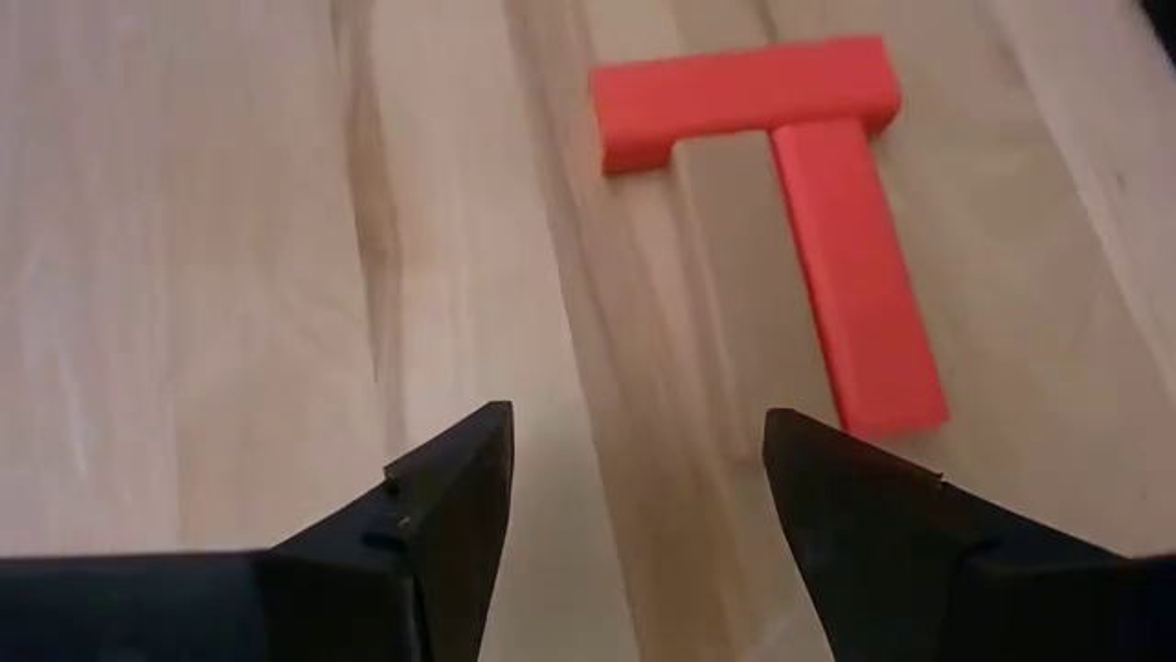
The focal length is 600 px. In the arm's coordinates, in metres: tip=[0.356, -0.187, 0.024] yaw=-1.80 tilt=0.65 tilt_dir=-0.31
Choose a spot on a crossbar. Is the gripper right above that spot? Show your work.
Crossbar: at (745, 102)
Spot straight below the gripper: (629, 457)
Gap right in the picture: about 0.029 m
Gap up in the picture: about 0.086 m
Picture right, in the arm's axes = (cos(yaw), sin(yaw)) = (cos(-1.80), sin(-1.80)) = (-0.227, -0.974)
Picture up, in the arm's axes = (-sin(yaw), cos(yaw)) = (0.974, -0.227)
Move = gap right * picture right + gap up * picture up = 0.029 * (-0.227, -0.974) + 0.086 * (0.974, -0.227) = (0.077, -0.048) m
Goal = tip + move = (0.356, -0.187) + (0.077, -0.048) = (0.433, -0.235) m
Distance to move = sqrt(0.077^2 + (-0.048)^2) = 0.091 m
Lined up (within 0.02 m)? 0.091 >= 0.02, so no
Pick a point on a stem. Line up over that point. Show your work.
Stem: at (855, 267)
Spot straight below the gripper: (629, 457)
Gap right in the picture: about 0.052 m
Gap up in the picture: about 0.042 m
Picture right, in the arm's axes = (cos(yaw), sin(yaw)) = (cos(-1.80), sin(-1.80)) = (-0.227, -0.974)
Picture up, in the arm's axes = (-sin(yaw), cos(yaw)) = (0.974, -0.227)
Move = gap right * picture right + gap up * picture up = 0.052 * (-0.227, -0.974) + 0.042 * (0.974, -0.227) = (0.029, -0.060) m
Goal = tip + move = (0.356, -0.187) + (0.029, -0.060) = (0.385, -0.247) m
Distance to move = sqrt(0.029^2 + (-0.060)^2) = 0.067 m
Already lined up (within 0.02 m)? 0.067 >= 0.02, so no
